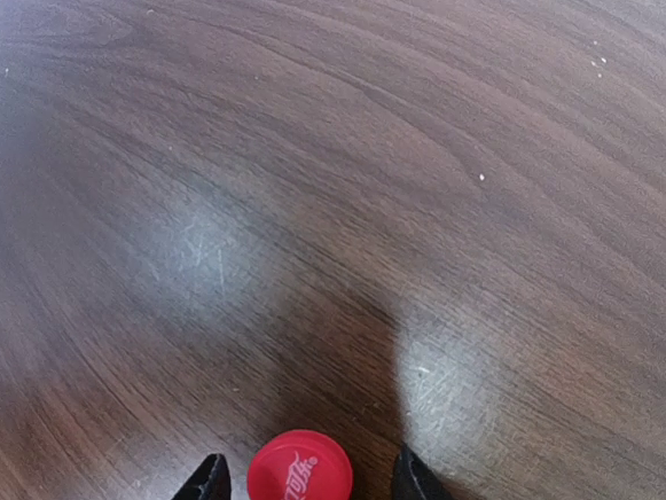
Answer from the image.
Q: How far must I translate sideways so my jaws align with the red cap at [300, 474] (inches)?
A: Left 0.1 inches
